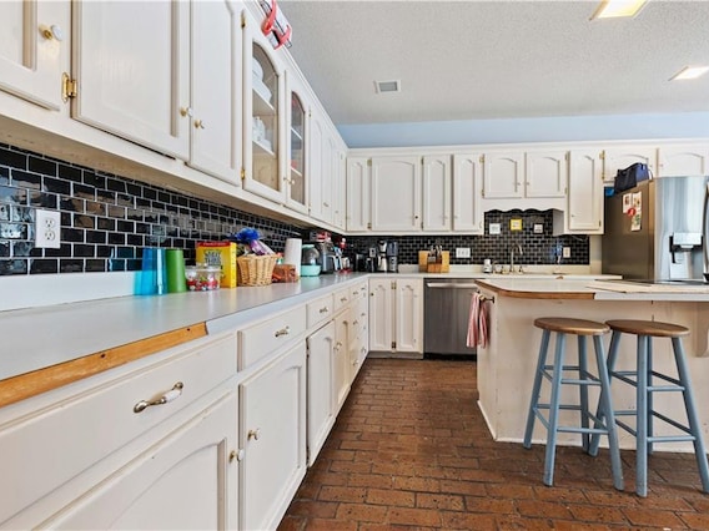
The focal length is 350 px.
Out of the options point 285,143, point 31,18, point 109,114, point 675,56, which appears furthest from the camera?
point 675,56

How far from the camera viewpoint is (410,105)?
11.9ft

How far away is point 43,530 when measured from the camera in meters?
0.46

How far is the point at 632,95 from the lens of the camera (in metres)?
3.29

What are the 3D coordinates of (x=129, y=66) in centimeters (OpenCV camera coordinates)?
(-62, -55, 101)

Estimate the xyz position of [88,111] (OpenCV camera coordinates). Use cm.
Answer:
(-64, -37, 89)

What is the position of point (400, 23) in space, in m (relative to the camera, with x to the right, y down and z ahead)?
(0.31, -1.64, 2.37)

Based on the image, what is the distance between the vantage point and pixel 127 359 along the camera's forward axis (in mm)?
581

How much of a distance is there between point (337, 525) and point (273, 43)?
2.27 m

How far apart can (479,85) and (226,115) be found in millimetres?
2561

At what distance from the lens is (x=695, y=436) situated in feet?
4.75

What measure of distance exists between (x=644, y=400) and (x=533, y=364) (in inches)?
20.5

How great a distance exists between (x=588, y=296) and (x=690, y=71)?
2823mm

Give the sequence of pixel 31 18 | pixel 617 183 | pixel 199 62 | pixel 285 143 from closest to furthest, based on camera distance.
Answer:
pixel 31 18
pixel 199 62
pixel 285 143
pixel 617 183

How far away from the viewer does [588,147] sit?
3.54 metres

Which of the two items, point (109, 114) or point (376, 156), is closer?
point (109, 114)

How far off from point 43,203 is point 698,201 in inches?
170

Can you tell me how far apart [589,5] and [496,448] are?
108 inches

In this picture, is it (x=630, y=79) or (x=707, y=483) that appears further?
(x=630, y=79)

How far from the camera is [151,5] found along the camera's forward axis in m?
1.08

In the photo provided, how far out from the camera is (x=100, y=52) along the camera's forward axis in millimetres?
914

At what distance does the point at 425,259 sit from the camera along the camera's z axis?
3.99 meters
